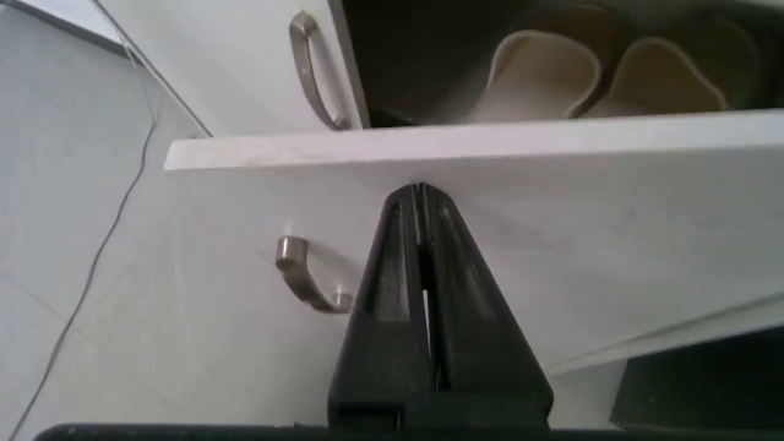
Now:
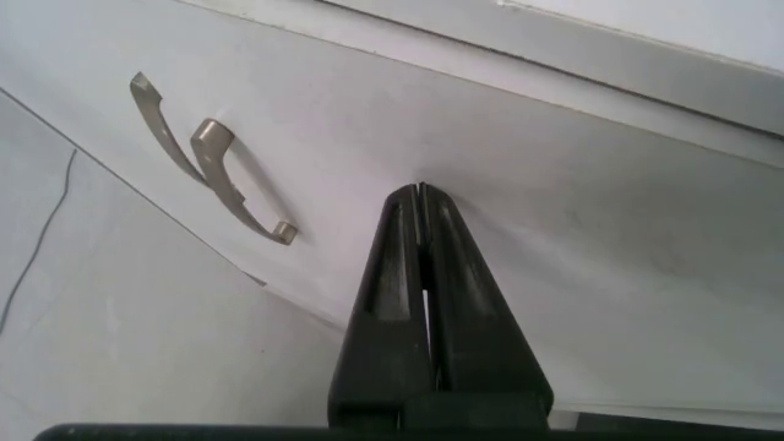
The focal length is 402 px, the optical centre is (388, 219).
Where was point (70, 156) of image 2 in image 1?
[148, 132]
